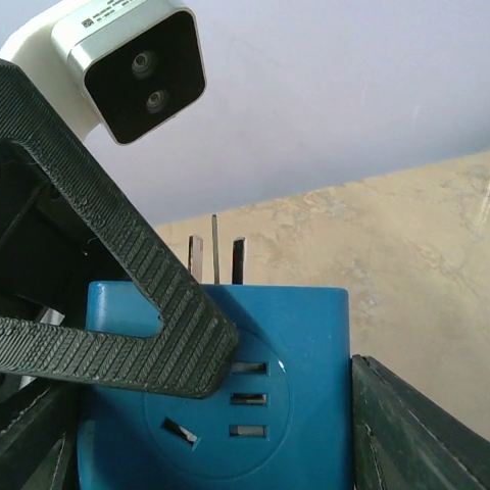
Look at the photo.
Prompt: Lateral shift needed to align the end effector with the blue cube socket? Tell me briefly.
Response: About 1.2 cm to the right.

